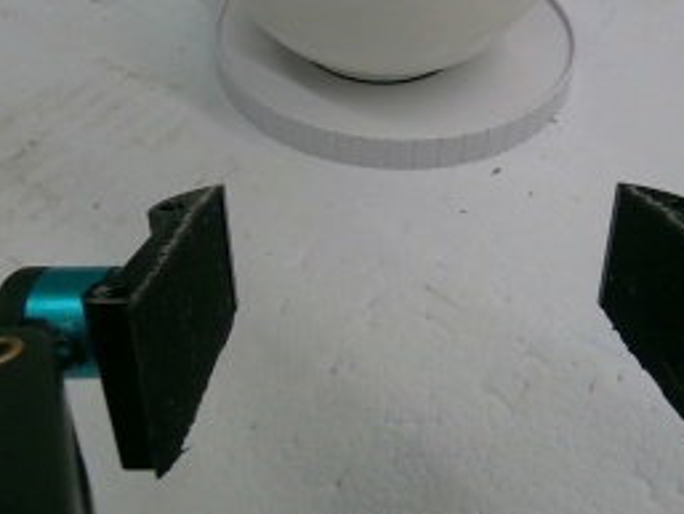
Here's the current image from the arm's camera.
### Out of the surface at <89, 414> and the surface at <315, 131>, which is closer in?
surface at <89, 414>

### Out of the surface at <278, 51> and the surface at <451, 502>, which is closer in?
surface at <451, 502>

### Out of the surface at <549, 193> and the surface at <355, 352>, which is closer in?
surface at <355, 352>

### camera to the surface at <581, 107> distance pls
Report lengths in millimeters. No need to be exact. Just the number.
253

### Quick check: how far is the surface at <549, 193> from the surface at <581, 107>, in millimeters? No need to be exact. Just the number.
59

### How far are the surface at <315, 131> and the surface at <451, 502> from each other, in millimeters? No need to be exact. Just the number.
143

